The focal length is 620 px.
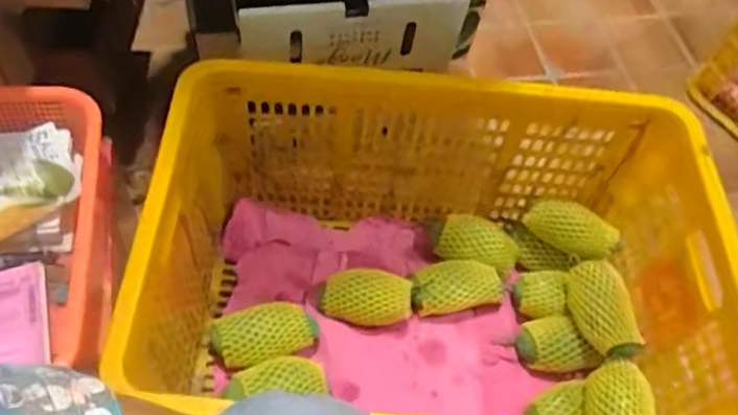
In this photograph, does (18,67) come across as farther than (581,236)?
No

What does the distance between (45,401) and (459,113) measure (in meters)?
0.633

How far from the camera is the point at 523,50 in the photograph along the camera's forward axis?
1.207 metres

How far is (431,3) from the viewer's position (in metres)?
0.764

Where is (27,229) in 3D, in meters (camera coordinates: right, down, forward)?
(-0.375, 0.024, 0.663)

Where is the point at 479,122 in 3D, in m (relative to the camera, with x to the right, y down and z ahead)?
(0.137, -0.106, 0.784)

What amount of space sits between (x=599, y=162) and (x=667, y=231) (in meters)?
0.131

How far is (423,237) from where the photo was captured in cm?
95.1

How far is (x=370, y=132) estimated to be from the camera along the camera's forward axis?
2.642 ft

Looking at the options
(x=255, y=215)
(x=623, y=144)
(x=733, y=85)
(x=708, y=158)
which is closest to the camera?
(x=708, y=158)

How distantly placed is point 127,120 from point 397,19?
500 mm

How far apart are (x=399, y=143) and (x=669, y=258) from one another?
0.360 metres

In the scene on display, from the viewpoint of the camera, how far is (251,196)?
0.913m

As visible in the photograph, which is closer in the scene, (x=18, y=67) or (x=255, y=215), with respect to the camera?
(x=18, y=67)

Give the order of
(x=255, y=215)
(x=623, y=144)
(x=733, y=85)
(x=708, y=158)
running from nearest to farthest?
(x=708, y=158), (x=623, y=144), (x=255, y=215), (x=733, y=85)

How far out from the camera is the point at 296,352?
0.792m

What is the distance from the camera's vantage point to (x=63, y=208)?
674 mm

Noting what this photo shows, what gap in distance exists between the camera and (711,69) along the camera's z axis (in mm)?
1175

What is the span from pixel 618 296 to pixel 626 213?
0.125 m

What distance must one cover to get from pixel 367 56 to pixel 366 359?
0.409m

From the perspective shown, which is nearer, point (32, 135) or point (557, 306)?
point (32, 135)

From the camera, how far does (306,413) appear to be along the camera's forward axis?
41.1cm

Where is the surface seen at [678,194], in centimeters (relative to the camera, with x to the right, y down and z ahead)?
(36.7, -1.4, 74.7)
